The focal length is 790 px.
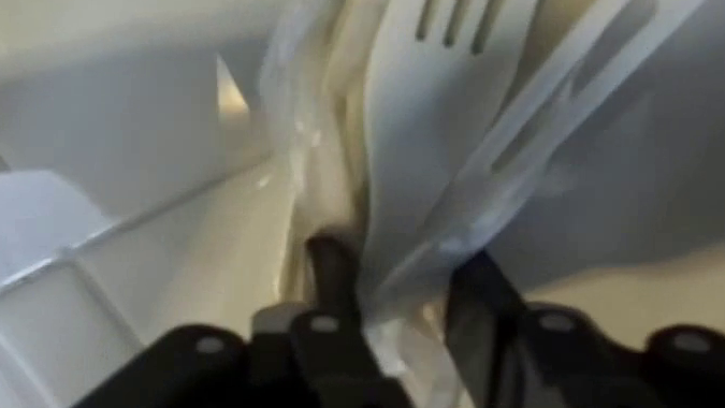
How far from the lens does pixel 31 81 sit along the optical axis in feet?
0.525

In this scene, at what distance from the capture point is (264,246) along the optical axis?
6.91 inches

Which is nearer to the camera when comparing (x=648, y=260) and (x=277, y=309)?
(x=277, y=309)

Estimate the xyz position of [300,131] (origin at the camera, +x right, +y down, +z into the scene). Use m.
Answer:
(-0.013, -0.014, 0.155)

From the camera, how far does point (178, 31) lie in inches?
6.12

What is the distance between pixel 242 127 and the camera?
0.537 feet

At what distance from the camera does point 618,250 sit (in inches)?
6.85

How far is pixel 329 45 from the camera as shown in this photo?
15.0 cm

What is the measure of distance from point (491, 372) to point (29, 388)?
119 millimetres

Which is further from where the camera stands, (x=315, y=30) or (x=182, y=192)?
(x=182, y=192)

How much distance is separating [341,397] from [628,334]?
0.101 m

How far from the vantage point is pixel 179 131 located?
0.164m

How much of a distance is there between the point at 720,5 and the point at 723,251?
0.167ft

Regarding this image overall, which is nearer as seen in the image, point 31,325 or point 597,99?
point 597,99

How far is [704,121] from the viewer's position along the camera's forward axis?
162 mm

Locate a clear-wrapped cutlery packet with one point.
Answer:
[437,112]

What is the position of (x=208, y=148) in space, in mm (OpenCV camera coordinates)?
(-33, -12, 166)

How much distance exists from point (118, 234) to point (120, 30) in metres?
0.047
